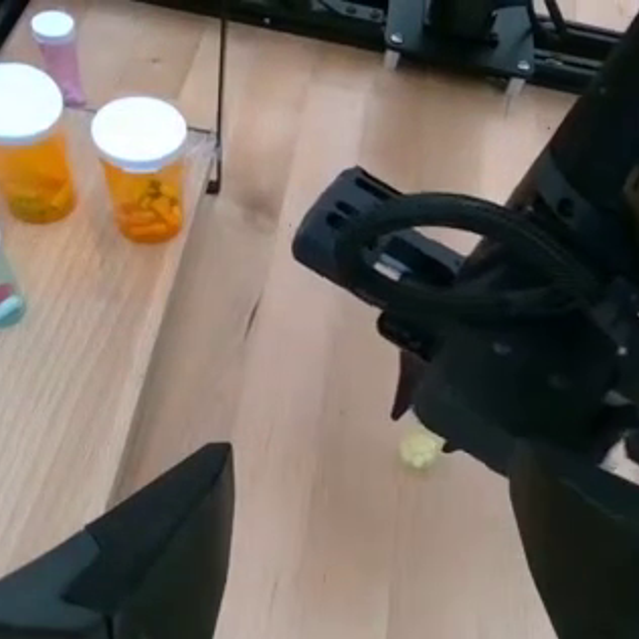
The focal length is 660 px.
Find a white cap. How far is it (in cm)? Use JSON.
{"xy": [136, 128], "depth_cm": 31.9}
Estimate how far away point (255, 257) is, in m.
0.430
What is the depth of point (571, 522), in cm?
8.8
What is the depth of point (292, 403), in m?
0.380
